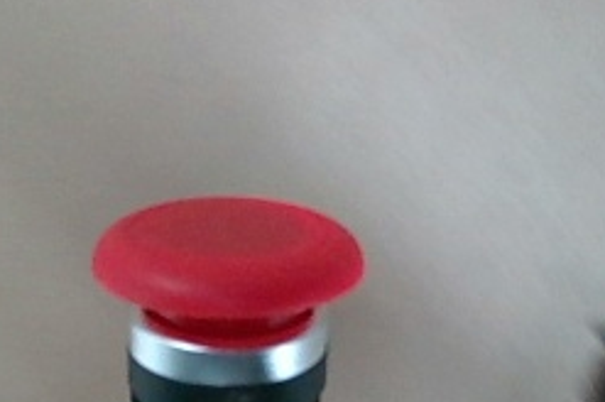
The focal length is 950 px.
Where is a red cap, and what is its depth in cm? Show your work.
Pixel: (224, 270)
Endpoints: (94, 272), (361, 272)
Span in the image = 361 - 94 = 267 px
Actual span ~ 3.8 cm
Depth = focal length * actual span / span in the image = 950 * 3.8 / 267 = 13.5 cm
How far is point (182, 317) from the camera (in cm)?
13.1
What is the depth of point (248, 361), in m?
0.13
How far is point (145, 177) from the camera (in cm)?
37.9
